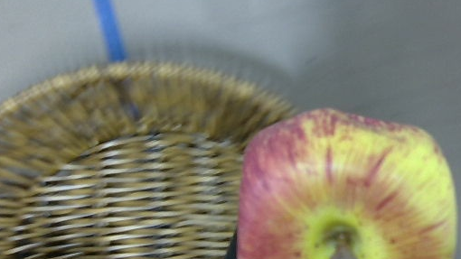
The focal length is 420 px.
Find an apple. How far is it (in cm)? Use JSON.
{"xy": [346, 231], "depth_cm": 10.6}
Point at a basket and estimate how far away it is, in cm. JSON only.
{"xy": [117, 157], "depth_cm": 24.5}
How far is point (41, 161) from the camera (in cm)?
23.2
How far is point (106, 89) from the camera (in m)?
0.21
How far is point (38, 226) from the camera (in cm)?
24.5
